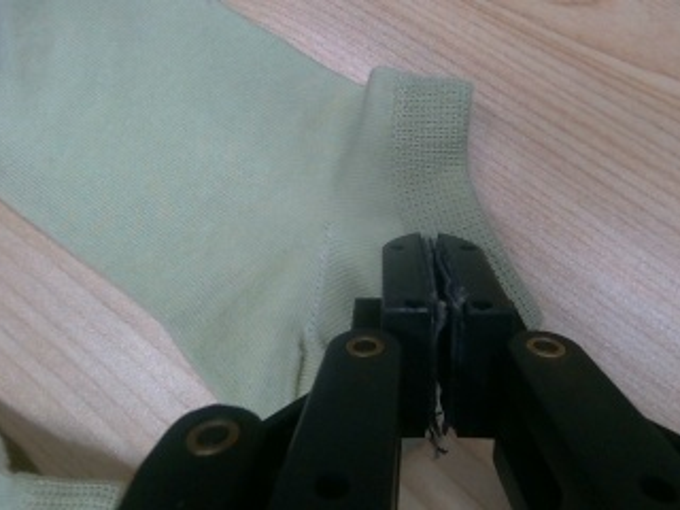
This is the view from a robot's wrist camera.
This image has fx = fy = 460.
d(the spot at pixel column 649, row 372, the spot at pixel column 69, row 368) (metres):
0.140
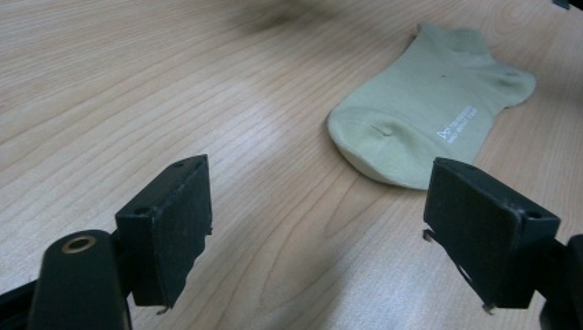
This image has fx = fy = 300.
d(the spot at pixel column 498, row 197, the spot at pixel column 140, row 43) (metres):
0.180
